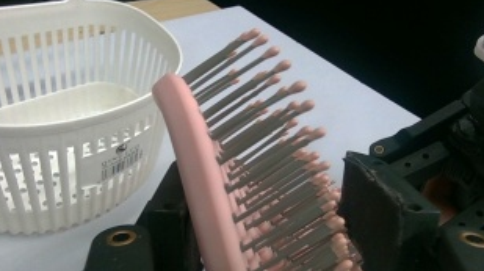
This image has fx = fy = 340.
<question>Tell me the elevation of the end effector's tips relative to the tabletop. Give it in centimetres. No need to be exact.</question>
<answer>14</answer>
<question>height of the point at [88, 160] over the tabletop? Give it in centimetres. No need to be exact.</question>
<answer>7</answer>
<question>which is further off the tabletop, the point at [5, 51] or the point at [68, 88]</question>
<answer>point at [5, 51]</answer>
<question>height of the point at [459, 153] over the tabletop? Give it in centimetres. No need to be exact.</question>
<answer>14</answer>
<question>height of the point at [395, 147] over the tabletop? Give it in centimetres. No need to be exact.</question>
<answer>13</answer>
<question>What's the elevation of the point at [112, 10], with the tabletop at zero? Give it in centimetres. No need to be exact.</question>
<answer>10</answer>
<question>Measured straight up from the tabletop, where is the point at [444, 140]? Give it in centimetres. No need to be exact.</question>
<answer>14</answer>
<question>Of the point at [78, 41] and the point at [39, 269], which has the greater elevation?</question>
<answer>point at [78, 41]</answer>
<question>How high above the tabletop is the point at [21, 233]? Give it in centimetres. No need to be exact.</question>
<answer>0</answer>
